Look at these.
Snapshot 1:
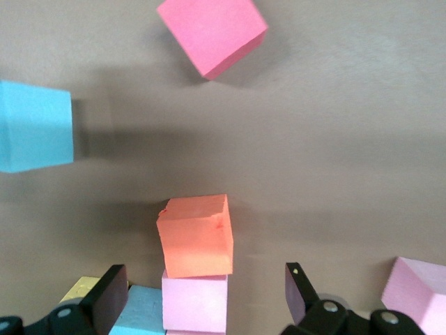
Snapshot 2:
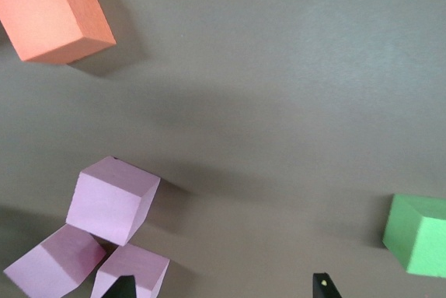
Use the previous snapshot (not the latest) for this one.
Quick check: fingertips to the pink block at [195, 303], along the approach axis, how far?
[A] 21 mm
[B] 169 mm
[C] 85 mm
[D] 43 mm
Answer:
C
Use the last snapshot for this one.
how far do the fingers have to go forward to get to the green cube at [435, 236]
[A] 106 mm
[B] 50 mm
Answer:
A
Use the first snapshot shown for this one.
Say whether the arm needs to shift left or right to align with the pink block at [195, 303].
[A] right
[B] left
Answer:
B
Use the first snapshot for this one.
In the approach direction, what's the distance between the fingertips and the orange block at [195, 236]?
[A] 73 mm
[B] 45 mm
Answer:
A
